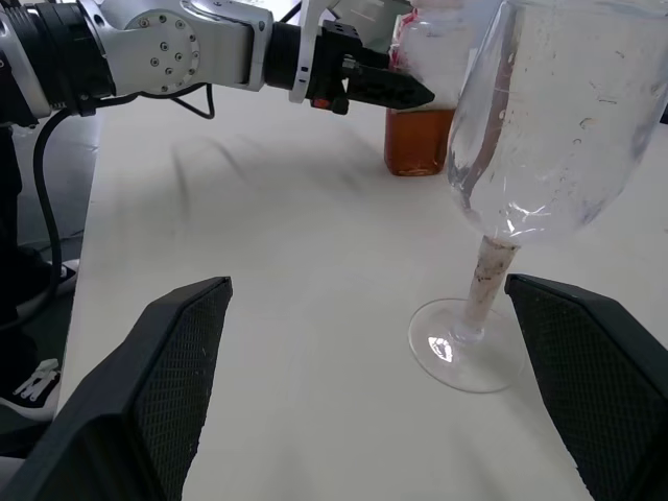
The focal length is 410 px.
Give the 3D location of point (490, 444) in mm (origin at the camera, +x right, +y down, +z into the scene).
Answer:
(76, 91, 194)

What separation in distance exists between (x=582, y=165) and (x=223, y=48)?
0.253m

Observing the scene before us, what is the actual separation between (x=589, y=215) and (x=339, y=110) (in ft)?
0.756

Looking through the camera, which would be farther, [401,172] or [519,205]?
[401,172]

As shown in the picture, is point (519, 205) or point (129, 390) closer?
point (129, 390)

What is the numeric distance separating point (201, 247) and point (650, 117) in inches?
10.38

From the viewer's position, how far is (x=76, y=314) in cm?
25.6

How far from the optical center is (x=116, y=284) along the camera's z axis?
0.276 metres

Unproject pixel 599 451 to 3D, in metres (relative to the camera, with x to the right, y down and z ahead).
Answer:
(0.046, 0.034, 0.069)

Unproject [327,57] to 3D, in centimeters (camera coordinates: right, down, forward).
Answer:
(-0.1, -14.5, 30.8)

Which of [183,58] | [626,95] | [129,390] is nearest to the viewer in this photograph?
[129,390]

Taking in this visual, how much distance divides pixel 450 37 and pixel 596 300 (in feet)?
0.932

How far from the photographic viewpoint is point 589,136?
0.431 ft

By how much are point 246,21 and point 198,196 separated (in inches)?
5.64

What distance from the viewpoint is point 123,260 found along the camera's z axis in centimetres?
29.3

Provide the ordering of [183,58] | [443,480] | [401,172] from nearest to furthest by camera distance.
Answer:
[443,480]
[183,58]
[401,172]

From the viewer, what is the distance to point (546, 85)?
0.131 metres

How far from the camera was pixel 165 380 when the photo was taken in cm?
6.5

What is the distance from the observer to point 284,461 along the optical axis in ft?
0.608

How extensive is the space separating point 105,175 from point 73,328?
186mm

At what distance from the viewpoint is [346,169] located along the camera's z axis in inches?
15.46

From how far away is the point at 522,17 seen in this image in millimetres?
129

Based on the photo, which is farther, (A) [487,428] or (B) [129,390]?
(A) [487,428]
